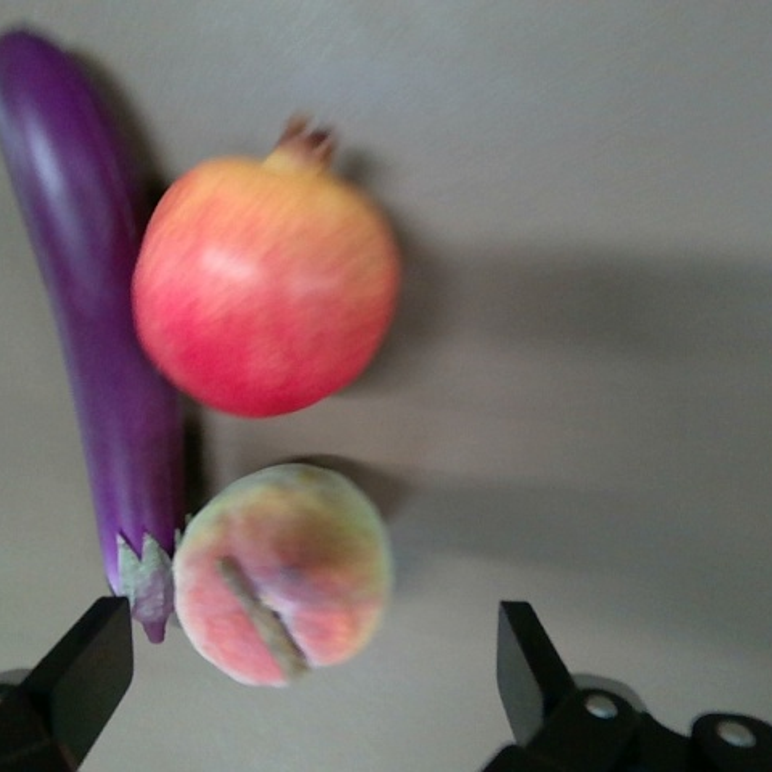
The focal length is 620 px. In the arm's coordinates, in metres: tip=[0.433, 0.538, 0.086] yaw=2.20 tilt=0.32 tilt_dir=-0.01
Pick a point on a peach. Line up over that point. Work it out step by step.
Peach: pixel (283, 562)
Spot straight below the gripper: (352, 522)
Gap right in the picture ≈ -0.019 m
Gap up in the picture ≈ -0.006 m
Picture right, in the arm's axes = (cos(yaw), sin(yaw)) = (cos(2.20), sin(2.20)) = (-0.589, 0.808)
Picture up, in the arm's axes = (-sin(yaw), cos(yaw)) = (-0.808, -0.589)
Move = gap right × picture right + gap up × picture up = -0.019 × (-0.589, 0.808) + (-0.006) × (-0.808, -0.589) = (0.016, -0.012) m
Target = tip + move = (0.433, 0.538) + (0.016, -0.012) = (0.449, 0.526) m
Length of the move = √(0.016² + (-0.012)²) = 0.02000 m
Lined up before moving (within 0.02 m)? 0.02000 ≥ 0.02, so no
